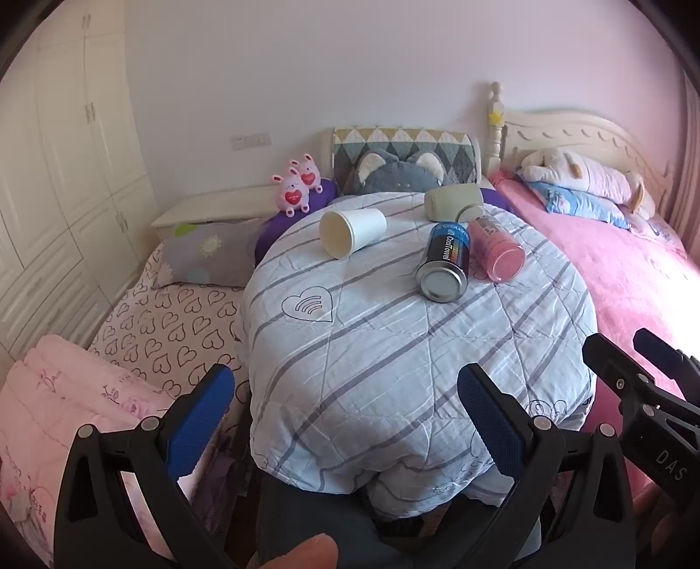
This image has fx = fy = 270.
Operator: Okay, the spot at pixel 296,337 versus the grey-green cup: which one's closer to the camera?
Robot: the spot at pixel 296,337
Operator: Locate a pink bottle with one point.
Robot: 497,250
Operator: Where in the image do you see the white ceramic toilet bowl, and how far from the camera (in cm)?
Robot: not visible
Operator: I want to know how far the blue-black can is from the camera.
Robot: 29.5cm
